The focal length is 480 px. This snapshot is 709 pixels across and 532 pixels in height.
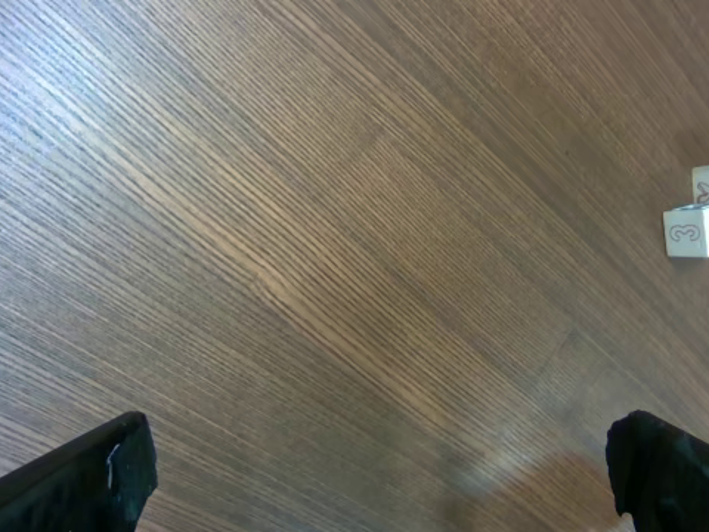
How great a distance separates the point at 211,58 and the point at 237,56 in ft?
0.035

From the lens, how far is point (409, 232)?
0.246m

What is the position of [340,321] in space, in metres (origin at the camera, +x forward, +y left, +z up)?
(0.237, 0.006, -0.027)

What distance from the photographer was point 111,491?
85 mm

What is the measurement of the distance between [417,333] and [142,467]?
0.172 meters

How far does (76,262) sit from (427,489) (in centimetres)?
20.3

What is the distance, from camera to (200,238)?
216 mm

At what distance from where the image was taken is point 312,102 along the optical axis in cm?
22.8

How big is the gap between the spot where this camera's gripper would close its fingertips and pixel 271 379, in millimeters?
141

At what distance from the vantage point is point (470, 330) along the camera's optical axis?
0.852 ft

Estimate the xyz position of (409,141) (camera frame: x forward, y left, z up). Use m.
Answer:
(0.244, -0.029, 0.064)

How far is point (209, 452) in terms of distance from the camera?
0.724 feet

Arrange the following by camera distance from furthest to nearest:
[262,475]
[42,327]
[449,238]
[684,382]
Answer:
[684,382] > [449,238] > [262,475] > [42,327]

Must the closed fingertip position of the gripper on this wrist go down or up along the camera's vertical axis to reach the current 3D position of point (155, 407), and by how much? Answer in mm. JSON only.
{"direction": "down", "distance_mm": 27}

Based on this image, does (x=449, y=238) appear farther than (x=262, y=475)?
Yes

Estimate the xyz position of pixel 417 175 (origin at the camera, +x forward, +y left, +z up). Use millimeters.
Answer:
(246, -33, 47)

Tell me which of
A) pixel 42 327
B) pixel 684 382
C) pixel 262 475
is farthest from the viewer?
pixel 684 382

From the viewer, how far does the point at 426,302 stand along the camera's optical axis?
0.251 m

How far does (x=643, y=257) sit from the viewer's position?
297 mm

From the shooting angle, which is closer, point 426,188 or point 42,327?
point 42,327

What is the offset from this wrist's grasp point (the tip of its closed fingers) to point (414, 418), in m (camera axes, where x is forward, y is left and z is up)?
(0.156, -0.025, -0.047)

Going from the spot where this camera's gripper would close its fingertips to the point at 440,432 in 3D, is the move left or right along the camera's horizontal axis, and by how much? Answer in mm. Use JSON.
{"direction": "right", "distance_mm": 41}

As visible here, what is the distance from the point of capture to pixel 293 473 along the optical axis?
0.764 ft

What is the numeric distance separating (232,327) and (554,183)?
0.195m

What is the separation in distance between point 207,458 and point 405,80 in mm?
204

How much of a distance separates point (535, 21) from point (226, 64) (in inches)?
6.85

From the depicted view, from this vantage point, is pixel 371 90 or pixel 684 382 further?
pixel 684 382
